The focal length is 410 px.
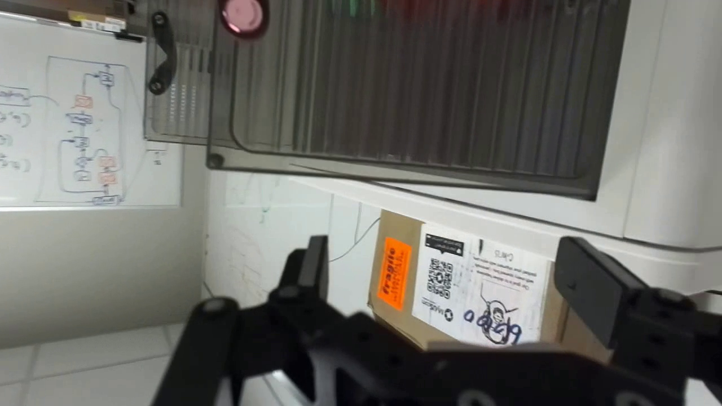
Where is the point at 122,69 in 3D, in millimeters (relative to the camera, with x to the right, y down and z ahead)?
(-1222, -691, 2127)

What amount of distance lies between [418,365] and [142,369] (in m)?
2.35

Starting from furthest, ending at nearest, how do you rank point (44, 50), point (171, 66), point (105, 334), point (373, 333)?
point (105, 334) → point (44, 50) → point (171, 66) → point (373, 333)

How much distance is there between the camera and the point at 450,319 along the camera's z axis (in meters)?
0.40

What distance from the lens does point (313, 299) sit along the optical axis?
11.4 centimetres

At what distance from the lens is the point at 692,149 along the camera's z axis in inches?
7.37

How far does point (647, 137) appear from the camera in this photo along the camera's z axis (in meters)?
0.20

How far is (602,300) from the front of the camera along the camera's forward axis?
13.0cm

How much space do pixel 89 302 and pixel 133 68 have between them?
1267 mm

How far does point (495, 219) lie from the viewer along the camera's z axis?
264 mm

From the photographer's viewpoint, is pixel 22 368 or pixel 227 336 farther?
pixel 22 368

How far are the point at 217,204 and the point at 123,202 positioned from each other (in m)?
0.51

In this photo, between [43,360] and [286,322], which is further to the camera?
[43,360]

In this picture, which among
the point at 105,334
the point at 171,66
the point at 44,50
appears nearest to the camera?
the point at 171,66

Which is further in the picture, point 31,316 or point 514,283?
point 31,316

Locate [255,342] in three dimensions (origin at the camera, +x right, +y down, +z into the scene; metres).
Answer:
(-0.028, 0.037, 0.110)

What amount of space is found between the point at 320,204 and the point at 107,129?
5.281ft

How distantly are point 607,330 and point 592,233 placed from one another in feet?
0.36

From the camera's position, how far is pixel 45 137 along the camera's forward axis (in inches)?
78.75

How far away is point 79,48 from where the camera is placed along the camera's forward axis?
201.1 cm

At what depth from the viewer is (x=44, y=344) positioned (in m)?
2.14

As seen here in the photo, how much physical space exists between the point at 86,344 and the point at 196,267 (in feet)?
2.15

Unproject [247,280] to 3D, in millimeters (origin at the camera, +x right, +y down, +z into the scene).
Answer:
(-471, 322, 1727)
